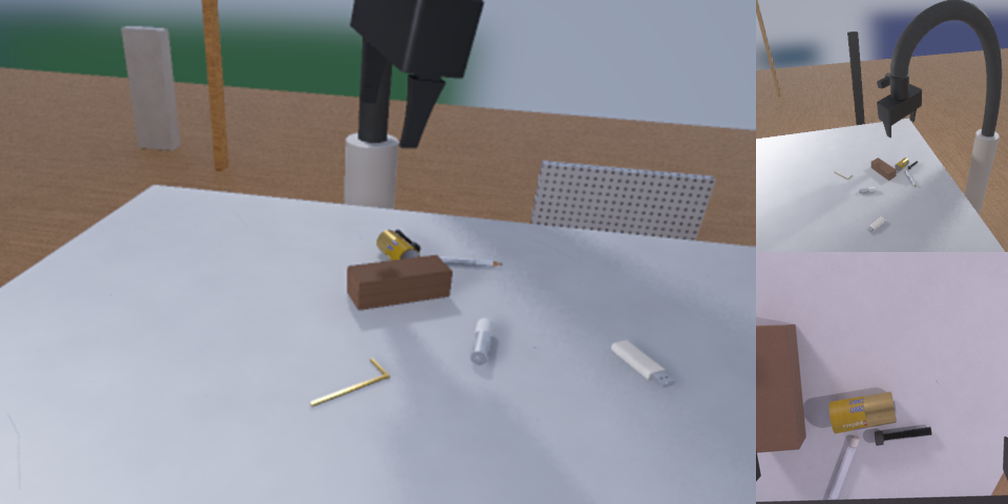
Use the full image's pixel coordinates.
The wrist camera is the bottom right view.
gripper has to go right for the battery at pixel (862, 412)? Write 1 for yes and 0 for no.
0
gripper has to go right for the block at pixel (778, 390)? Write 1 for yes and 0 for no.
0
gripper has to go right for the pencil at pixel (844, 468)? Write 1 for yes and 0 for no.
0
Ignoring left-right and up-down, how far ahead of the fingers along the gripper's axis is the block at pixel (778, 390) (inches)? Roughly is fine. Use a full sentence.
For the fingertips to be even with the block at pixel (778, 390), the arm must advance 4 in.
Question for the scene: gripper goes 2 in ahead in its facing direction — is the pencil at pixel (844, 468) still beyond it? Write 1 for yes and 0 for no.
1
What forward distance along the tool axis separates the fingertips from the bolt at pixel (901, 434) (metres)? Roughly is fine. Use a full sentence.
Looking down the gripper's axis, the fingertips are behind the bolt at pixel (901, 434) by 0.13 m.
